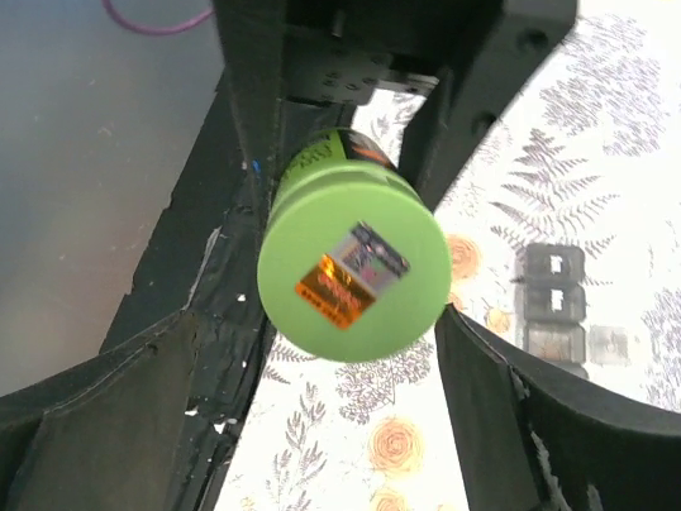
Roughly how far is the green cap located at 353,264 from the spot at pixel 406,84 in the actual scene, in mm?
111 millimetres.
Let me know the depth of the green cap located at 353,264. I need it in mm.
122 millimetres.
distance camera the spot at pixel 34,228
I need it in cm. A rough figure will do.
43 centimetres.
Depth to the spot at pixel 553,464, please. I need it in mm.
76 millimetres.
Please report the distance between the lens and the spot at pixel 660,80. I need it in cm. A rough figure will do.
43 centimetres.
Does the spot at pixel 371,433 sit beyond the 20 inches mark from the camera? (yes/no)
No.
